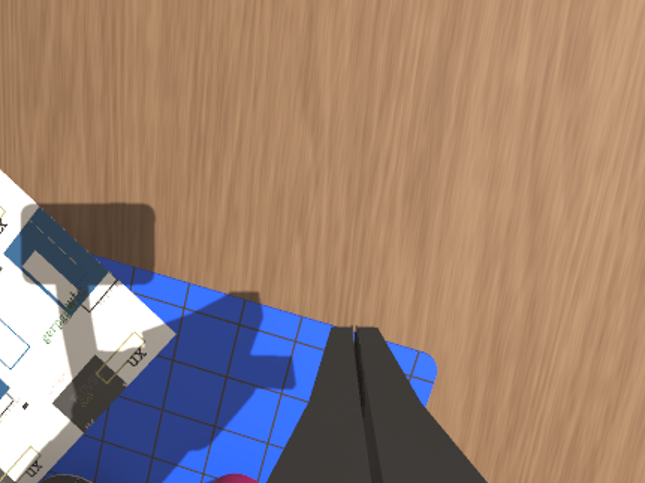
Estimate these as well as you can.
How far away does the spot at 422,36 sit from the point where this was shot? Tell me briefly.
Depth: 24 cm.

the spot at 208,26 further than 10 cm from cam
Yes or no?
Yes.

What is the distance between the spot at 603,217 and the spot at 264,117, measured point to point? Tell me briefly.
Close to 19 cm.

What's the camera's distance to the spot at 201,296? Answer in a sentence.
That's 27 cm.

How distant is the spot at 201,296 from the spot at 334,242? Answer in a sentence.
I get 9 cm.

Please determine how far apart the spot at 208,26 and the spot at 485,33 are. Tell me briefly.
Around 14 cm, point to point.

